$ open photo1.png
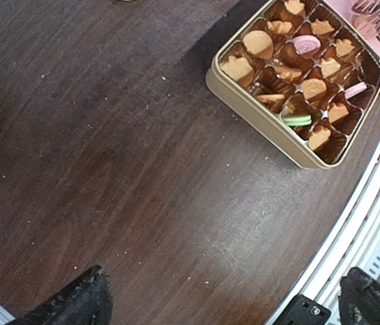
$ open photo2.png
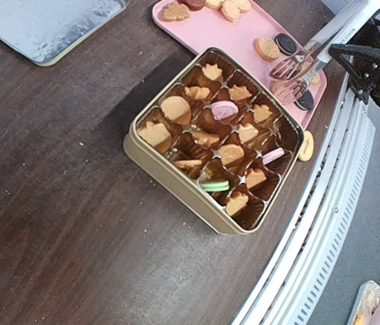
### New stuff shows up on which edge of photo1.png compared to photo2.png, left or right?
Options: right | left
left

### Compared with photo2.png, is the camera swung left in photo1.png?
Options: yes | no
yes

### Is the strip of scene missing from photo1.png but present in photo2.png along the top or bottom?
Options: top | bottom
top

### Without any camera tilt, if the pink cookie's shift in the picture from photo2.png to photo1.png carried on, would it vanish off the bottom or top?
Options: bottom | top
top

